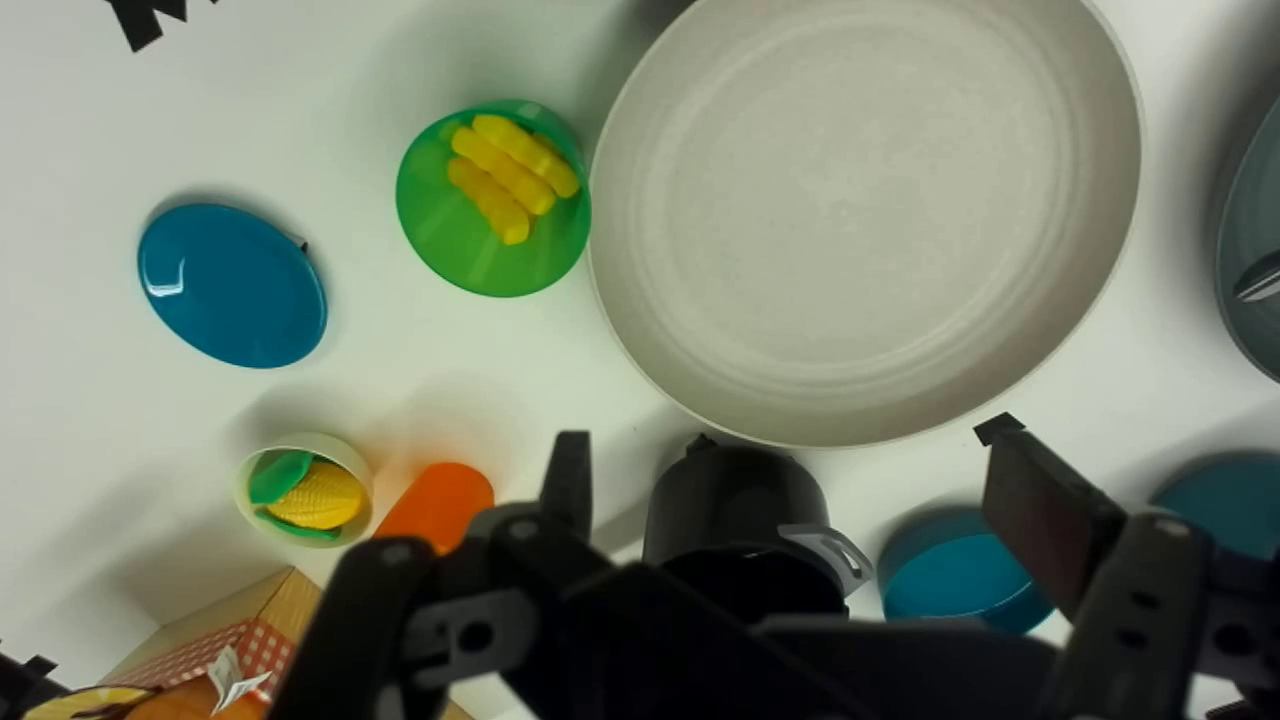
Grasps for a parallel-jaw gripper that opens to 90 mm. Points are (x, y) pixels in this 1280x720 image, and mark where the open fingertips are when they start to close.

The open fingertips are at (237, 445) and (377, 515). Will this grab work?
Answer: Yes

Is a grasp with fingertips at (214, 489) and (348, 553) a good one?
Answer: No

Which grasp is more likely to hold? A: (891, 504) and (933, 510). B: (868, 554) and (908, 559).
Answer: B

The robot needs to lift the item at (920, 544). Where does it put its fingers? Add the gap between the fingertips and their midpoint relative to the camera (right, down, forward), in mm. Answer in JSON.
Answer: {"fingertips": [[864, 568], [924, 578]], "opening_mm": 42, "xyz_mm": [168, 142, 492]}

